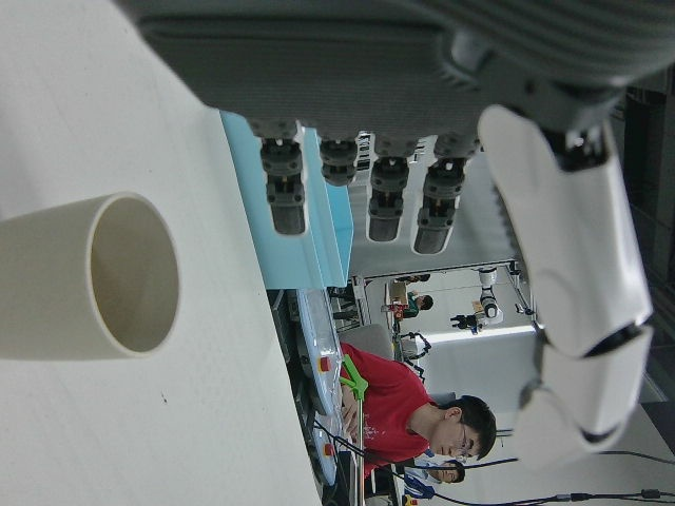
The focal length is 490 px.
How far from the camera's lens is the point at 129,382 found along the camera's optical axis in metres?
0.383

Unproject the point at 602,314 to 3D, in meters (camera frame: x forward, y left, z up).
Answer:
(0.081, -0.044, -0.011)

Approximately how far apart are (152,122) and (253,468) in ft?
1.392

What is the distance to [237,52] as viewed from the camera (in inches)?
3.04

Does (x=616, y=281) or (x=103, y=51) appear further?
(x=103, y=51)

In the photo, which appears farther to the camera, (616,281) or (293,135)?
(293,135)

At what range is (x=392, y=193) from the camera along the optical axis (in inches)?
8.23

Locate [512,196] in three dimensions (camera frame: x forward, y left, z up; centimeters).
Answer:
(8.2, -2.9, 0.9)

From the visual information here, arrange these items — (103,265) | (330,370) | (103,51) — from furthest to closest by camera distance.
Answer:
(330,370)
(103,51)
(103,265)

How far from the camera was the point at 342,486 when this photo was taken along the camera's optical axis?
1213mm

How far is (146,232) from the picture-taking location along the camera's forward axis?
0.852 feet

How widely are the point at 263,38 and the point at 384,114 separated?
0.025m

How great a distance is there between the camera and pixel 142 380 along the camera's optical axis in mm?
402

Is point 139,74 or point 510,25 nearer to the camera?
point 510,25

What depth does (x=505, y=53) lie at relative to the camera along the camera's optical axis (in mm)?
63

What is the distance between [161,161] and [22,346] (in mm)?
287

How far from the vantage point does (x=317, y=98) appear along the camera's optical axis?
8.5 cm

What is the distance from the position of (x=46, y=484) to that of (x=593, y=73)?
0.352 meters

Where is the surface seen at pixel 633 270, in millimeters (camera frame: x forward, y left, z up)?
(79, -48, -3)

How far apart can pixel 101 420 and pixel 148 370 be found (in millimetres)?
66

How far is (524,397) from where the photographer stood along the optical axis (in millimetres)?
106

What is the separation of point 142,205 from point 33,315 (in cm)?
7.1

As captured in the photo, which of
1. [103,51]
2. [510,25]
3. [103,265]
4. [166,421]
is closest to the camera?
[510,25]
